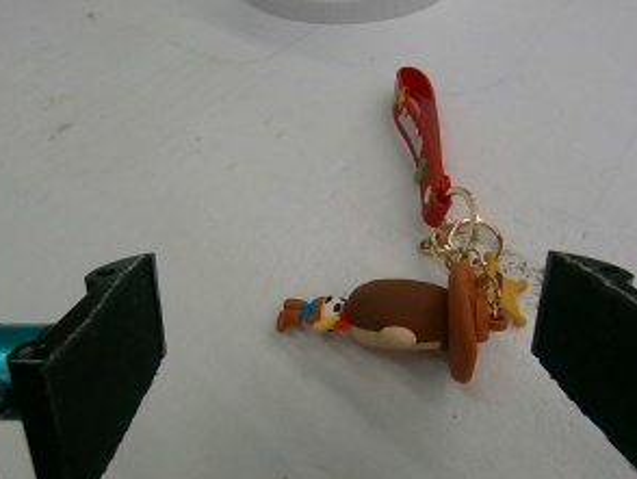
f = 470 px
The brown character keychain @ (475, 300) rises 3.3 centimetres from the table.
